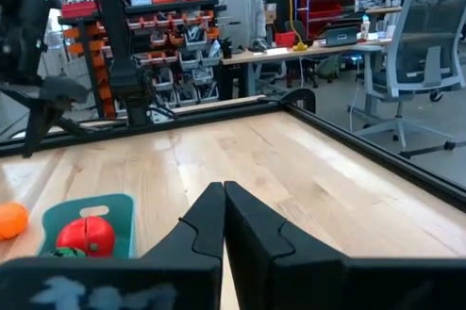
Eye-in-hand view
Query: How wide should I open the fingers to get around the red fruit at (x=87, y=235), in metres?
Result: about 0.036 m
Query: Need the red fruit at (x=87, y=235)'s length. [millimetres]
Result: about 54 mm
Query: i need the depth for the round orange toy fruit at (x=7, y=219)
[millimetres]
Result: about 393 mm
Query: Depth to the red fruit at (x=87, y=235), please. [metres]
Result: about 0.309 m
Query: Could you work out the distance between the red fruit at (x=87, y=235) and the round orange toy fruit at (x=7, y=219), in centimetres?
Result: about 15.9 cm
